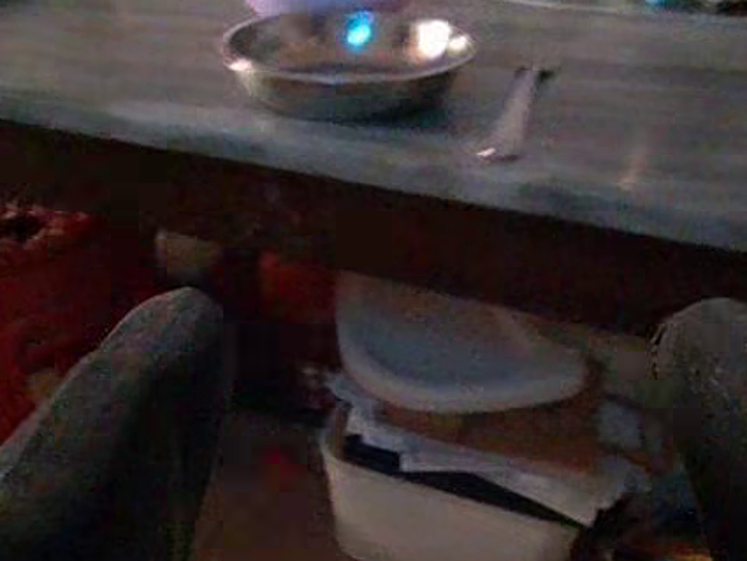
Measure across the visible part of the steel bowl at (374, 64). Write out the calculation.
True size ≈ 12.2 cm
Edge pixels: (233, 71), (468, 60)
Size in pixels = √((468 − 233)² + (71 − 60)²) = 235 px
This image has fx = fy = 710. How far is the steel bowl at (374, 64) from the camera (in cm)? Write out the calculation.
Distance from the camera = focal length × true size ÷ size in pixels = 710 × 12.2 ÷ 235 = 36.9 cm
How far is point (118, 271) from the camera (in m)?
0.815
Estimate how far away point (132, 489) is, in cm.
6.8
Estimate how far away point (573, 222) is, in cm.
32.3
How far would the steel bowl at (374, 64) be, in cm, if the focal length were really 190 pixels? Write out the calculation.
Distance from the camera = focal length × true size ÷ size in pixels = 190 × 12.2 ÷ 235 = 9.9 cm
